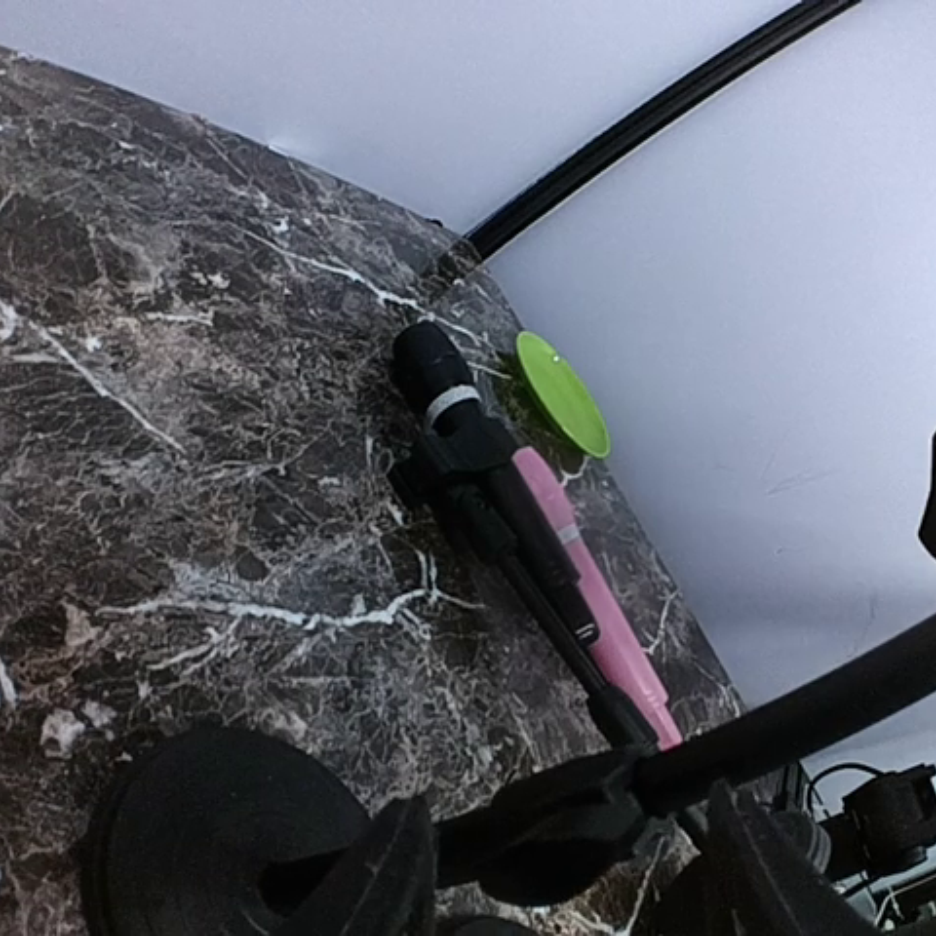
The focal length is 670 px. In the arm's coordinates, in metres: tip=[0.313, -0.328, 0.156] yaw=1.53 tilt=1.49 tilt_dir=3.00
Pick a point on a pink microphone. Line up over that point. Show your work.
Pink microphone: pixel (617, 652)
Spot straight below the gripper: (555, 831)
Offset right in the image ≈ 0.206 m
Offset up in the image ≈ 0.256 m
Image right, in the arm's axes = (cos(yaw), sin(yaw)) = (cos(1.53), sin(1.53)) = (0.041, 0.999)
Image up, in the arm's axes = (-sin(yaw), cos(yaw)) = (-0.999, 0.041)
Move = offset right × image right + offset up × image up = 0.206 × (0.041, 0.999) + 0.256 × (-0.999, 0.041) = (-0.247, 0.216) m
New position = tip + move = (0.313, -0.328) + (-0.247, 0.216) = (0.066, -0.112) m
Distance to move = √((-0.247)² + 0.216²) = 0.328 m
Lined up already (within 0.02 m)? 0.328 ≥ 0.02, so no
